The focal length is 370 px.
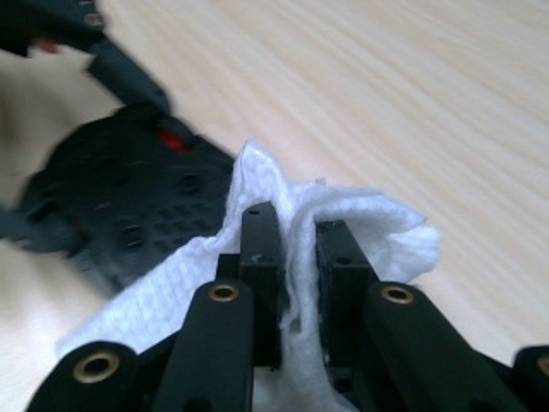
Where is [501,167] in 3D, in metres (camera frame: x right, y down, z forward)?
(0.115, -0.020, 0.196)

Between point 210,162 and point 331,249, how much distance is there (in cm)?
7.8

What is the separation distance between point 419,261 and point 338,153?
0.096 meters

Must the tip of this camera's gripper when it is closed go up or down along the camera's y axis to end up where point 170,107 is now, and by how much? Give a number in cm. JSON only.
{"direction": "up", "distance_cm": 4.8}

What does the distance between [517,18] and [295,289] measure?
29.7cm

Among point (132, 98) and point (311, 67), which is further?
point (311, 67)

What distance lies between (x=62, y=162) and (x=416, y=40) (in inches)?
8.97

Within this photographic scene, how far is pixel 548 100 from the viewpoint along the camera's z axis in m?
0.229

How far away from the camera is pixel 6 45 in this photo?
13.7 centimetres

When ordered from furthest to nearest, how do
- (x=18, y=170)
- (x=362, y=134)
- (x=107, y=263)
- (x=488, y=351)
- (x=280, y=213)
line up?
(x=362, y=134)
(x=18, y=170)
(x=488, y=351)
(x=107, y=263)
(x=280, y=213)

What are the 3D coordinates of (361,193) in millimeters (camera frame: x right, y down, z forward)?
(22, -3, 96)

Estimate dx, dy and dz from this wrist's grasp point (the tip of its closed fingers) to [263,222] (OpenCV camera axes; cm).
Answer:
(-0.4, -0.3, -2.4)

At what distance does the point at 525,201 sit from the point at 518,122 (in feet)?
0.184

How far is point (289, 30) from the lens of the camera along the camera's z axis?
0.245 m

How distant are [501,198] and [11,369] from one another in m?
0.218

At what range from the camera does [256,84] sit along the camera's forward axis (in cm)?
21.3

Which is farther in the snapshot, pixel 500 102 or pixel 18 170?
pixel 500 102

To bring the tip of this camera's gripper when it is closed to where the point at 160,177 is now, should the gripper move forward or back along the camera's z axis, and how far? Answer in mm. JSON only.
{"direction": "forward", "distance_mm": 23}

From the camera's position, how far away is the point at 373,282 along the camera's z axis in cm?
7.5

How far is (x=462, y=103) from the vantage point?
0.220m

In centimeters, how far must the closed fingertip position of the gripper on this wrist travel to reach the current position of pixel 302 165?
7.7

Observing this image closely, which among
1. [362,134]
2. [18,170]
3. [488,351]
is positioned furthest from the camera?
[362,134]

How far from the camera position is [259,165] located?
10.8 cm

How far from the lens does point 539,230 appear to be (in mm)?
177

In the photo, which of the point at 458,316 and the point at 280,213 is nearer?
the point at 280,213

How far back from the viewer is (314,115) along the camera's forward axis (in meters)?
0.204

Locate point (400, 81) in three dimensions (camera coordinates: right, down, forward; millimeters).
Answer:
(74, -74, 226)
